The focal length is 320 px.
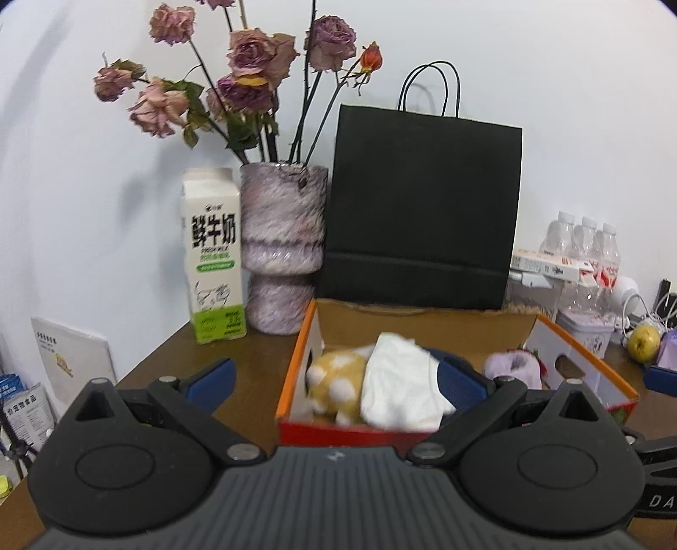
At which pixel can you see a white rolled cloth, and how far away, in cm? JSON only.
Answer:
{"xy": [399, 387], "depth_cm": 22.3}

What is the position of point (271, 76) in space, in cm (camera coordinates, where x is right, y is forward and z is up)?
(-7.2, 28.6, 22.4)

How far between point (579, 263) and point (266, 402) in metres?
0.469

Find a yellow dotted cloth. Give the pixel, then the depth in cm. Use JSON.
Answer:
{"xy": [334, 374], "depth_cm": 25.7}

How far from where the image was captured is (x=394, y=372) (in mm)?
237

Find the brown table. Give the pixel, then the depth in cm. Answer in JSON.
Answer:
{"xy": [253, 356], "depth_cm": 39.2}

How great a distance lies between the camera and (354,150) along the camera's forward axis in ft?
1.258

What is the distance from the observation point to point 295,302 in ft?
1.467

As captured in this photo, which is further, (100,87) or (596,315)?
(596,315)

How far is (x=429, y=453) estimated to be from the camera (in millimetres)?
59

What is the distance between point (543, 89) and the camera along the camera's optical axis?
40.6cm

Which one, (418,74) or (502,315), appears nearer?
(502,315)

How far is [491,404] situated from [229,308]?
0.390 meters

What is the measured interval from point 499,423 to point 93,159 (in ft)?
2.670

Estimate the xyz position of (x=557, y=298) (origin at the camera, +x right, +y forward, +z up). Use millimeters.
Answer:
(344, 406, -25)

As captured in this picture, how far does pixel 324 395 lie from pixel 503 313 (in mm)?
286

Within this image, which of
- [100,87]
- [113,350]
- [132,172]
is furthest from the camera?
[113,350]

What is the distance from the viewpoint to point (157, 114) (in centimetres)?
27.1

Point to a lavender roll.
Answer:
(512, 369)

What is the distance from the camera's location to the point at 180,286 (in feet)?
1.900

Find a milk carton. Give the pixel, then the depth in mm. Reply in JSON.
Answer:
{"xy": [213, 254], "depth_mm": 386}

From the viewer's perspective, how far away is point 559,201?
18.23 inches
